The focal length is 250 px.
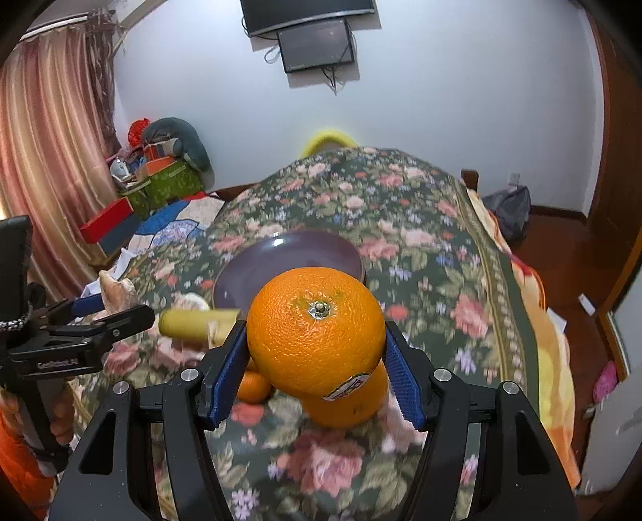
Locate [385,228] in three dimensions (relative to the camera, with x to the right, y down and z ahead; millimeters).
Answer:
(117, -60, 387)

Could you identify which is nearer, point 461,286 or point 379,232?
point 461,286

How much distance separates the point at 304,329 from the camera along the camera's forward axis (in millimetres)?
94

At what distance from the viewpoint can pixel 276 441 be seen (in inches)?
6.27

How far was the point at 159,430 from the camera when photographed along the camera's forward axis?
0.160m

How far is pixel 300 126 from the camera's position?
4.393ft

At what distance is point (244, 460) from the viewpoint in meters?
0.144

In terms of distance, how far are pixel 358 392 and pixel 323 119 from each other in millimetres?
1489

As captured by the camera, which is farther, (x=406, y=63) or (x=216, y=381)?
(x=406, y=63)

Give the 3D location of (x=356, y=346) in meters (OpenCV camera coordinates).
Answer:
(0.017, 0.032, 0.093)

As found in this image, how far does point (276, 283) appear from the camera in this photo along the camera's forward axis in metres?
0.112

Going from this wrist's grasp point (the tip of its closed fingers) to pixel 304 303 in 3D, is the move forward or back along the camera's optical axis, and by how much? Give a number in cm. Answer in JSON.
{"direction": "back", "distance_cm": 2.9}

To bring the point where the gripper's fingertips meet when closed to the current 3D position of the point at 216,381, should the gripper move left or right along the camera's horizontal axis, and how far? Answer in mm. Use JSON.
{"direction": "left", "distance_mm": 33}

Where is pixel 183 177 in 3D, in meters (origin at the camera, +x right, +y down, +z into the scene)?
(-0.909, -0.616, 1.487)

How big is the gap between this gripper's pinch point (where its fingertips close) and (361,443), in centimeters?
10.6

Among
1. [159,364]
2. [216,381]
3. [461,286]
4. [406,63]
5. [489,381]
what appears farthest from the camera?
[406,63]

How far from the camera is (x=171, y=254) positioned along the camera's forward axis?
0.403m

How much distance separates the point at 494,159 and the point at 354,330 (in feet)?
5.618

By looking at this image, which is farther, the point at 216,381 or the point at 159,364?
the point at 159,364

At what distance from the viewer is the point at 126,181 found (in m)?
1.328

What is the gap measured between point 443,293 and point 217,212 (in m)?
0.955

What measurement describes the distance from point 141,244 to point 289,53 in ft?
4.055

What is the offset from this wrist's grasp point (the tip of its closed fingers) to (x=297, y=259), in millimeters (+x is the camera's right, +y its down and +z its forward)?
(-23, -46, 218)

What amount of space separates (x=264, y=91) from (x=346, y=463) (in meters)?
1.654

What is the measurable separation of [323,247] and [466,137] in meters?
1.419

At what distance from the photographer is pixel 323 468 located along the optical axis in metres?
0.137

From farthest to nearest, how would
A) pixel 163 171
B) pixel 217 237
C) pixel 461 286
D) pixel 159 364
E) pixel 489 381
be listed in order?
1. pixel 163 171
2. pixel 217 237
3. pixel 461 286
4. pixel 159 364
5. pixel 489 381
